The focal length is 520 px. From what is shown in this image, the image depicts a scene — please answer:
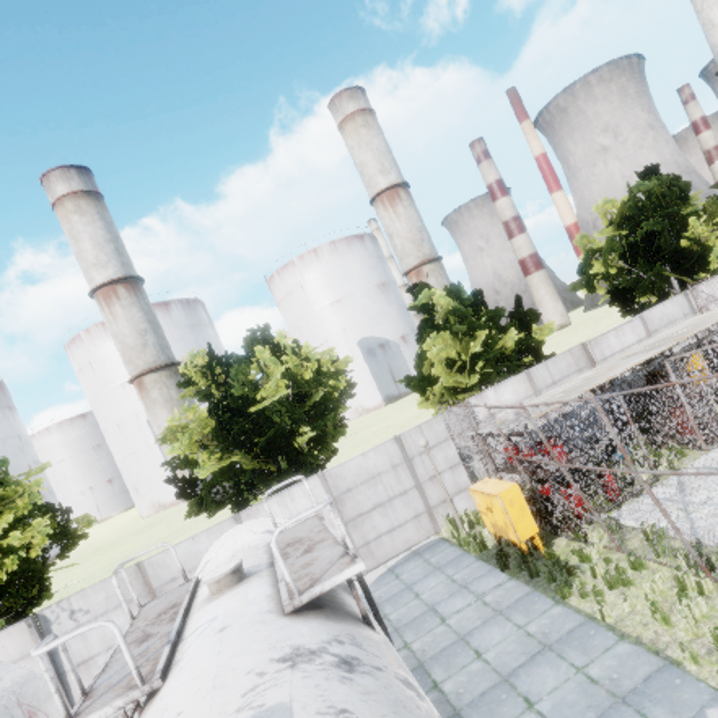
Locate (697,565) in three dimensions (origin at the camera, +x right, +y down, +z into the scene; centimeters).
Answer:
(630, 384, 908)

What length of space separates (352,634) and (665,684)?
532 cm

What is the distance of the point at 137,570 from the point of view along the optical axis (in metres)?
16.4

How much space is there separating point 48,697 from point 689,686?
452 inches

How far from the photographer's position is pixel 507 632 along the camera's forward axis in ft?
34.0

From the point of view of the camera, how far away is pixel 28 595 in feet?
56.4

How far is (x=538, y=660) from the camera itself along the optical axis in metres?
9.10

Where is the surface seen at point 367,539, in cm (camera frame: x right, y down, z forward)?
(35, 612, 1753)

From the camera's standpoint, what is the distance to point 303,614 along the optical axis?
563 centimetres

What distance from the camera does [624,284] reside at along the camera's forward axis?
25368mm

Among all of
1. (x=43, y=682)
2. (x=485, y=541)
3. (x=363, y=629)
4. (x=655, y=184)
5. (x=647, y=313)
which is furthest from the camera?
(x=655, y=184)

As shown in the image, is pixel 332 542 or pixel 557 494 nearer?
pixel 332 542

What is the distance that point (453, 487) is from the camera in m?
18.4

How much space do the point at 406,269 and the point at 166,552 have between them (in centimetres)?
5730

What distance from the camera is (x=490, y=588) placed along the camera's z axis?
1237 cm

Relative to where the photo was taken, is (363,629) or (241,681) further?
(363,629)

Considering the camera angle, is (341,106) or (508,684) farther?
(341,106)

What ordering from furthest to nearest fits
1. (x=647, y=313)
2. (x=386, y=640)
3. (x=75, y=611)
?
(x=647, y=313) > (x=75, y=611) > (x=386, y=640)

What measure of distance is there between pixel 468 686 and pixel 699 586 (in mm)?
4501

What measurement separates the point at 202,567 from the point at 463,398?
13674 millimetres

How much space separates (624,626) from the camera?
885 cm

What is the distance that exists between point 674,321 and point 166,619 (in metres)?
22.0

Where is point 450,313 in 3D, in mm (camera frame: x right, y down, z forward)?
(3929, -1894, 21735)
